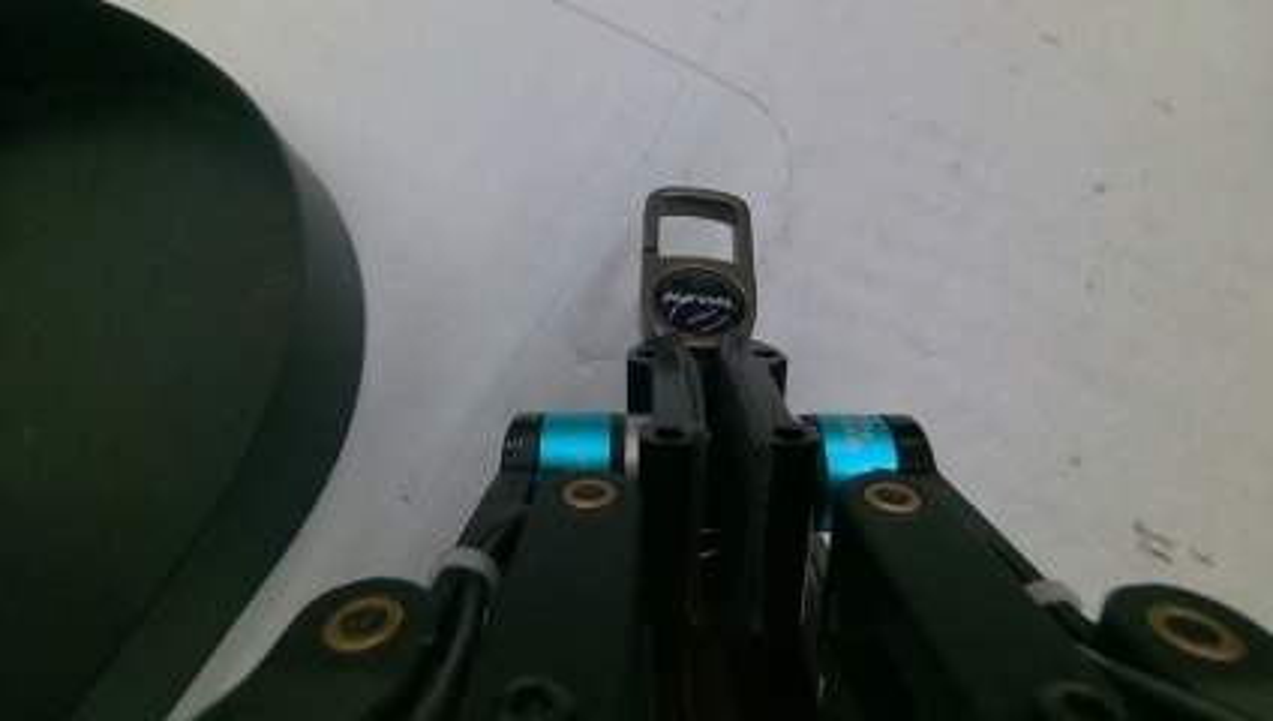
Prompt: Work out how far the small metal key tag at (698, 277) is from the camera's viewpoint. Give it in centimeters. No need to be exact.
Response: 12 centimeters.

